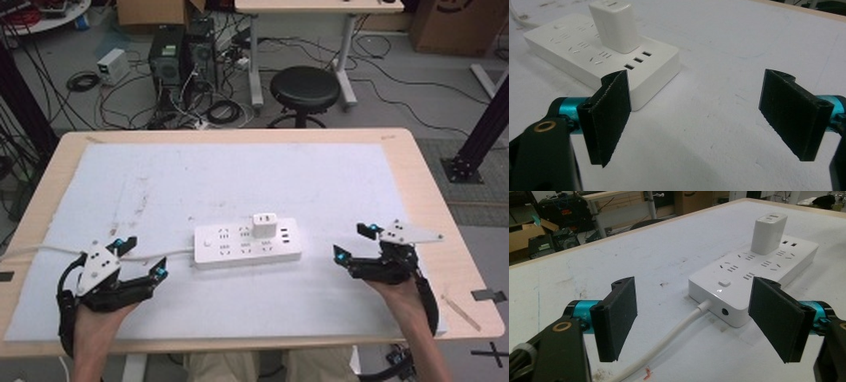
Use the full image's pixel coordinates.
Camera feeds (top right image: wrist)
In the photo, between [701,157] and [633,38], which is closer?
[701,157]

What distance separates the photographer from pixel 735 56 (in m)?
0.250

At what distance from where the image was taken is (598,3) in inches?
7.86

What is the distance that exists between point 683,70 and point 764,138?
12.2 centimetres

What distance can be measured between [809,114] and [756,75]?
15.6 centimetres

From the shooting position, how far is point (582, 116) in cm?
7.4

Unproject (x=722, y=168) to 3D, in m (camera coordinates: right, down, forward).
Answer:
(0.036, 0.057, 0.148)

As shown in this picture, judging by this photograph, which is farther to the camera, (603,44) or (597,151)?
(603,44)

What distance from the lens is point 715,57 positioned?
25.1 cm

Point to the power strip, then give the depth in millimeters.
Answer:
[601,53], 219 millimeters

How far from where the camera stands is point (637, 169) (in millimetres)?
151

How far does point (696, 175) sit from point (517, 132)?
0.175 metres

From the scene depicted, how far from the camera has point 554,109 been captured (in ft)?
0.266

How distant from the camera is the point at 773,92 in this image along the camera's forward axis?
0.100m

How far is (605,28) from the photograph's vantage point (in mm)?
209

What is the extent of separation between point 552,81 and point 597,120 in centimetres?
20.2

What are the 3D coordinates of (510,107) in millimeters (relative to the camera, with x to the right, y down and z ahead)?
(-182, 14, 206)

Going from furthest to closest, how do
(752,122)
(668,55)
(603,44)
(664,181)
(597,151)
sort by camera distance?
(603,44) → (668,55) → (752,122) → (664,181) → (597,151)
